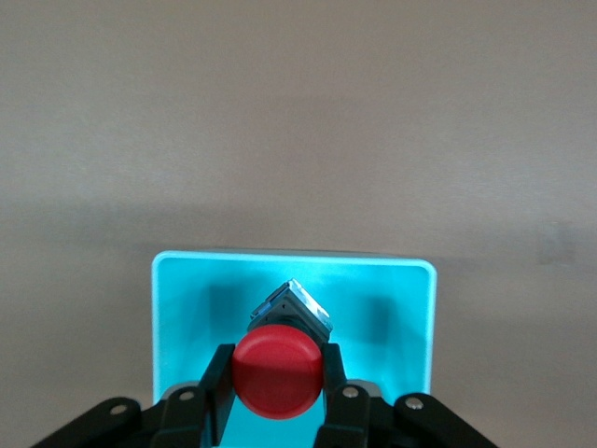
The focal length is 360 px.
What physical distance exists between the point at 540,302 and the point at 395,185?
0.127 meters

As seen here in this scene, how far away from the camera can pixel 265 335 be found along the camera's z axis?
5.65 inches

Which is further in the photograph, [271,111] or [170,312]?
[271,111]

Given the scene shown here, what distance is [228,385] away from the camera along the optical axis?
5.66 inches

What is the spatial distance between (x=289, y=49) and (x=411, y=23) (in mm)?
81

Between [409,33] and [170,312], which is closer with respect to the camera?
[170,312]

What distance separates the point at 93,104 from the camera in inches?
9.73

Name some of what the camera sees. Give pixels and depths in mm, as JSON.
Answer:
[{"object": "red cap", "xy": [277, 370], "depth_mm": 142}]

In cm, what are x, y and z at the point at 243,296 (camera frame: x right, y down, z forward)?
(-4.0, 4.7, 25.2)

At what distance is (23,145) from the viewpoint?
25.2 cm

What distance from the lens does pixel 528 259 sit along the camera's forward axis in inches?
9.54

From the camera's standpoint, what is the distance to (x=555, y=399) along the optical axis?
9.78 inches

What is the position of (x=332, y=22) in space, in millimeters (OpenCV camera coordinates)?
(20, -135, 236)

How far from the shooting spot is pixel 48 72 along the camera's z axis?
0.247 metres

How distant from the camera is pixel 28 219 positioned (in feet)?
0.838

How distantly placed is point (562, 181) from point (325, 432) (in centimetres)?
23.7

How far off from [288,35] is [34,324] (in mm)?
273
